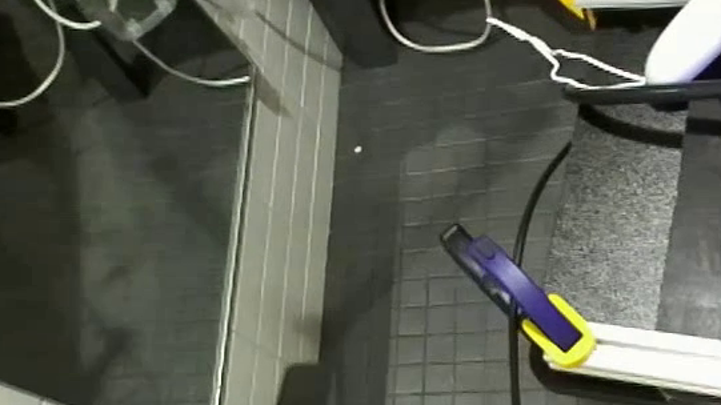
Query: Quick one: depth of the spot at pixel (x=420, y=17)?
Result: 201 centimetres
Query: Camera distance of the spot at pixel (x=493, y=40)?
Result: 194 centimetres
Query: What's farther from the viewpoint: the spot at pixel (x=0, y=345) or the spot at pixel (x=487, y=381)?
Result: The spot at pixel (x=0, y=345)
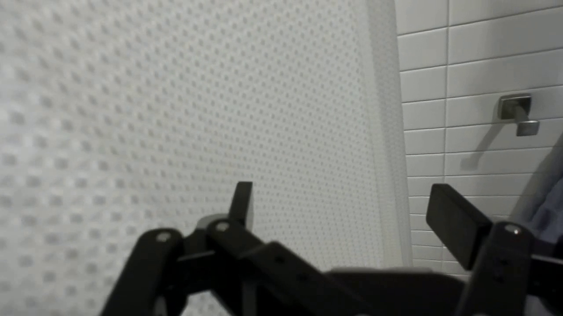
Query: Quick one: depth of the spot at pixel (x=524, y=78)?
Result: 64 centimetres
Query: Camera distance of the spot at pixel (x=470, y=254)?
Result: 13 centimetres
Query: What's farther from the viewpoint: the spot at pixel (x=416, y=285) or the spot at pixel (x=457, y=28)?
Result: The spot at pixel (x=457, y=28)
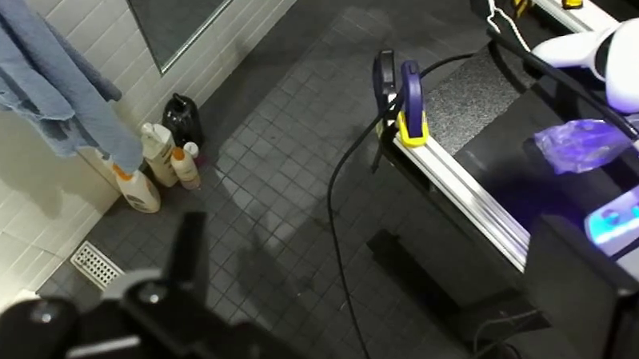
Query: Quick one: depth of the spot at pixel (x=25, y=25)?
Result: 74 centimetres
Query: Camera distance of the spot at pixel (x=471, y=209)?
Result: 63 centimetres
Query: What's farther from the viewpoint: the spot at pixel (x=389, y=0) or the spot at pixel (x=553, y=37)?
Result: The spot at pixel (x=389, y=0)
